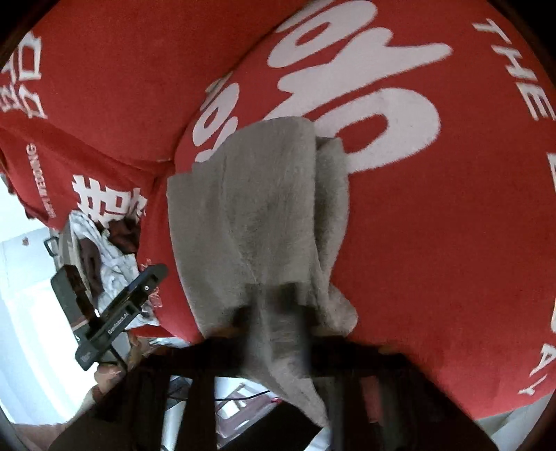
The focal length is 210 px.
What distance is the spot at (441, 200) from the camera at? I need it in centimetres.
approx. 10.0cm
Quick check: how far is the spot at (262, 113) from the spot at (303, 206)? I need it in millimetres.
approx. 134mm
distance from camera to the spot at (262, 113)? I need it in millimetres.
approx. 195mm
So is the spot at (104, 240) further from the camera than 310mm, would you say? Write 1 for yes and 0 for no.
1
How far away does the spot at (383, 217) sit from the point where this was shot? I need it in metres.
approx. 0.129m
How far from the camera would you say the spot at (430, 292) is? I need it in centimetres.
approx. 11.0cm
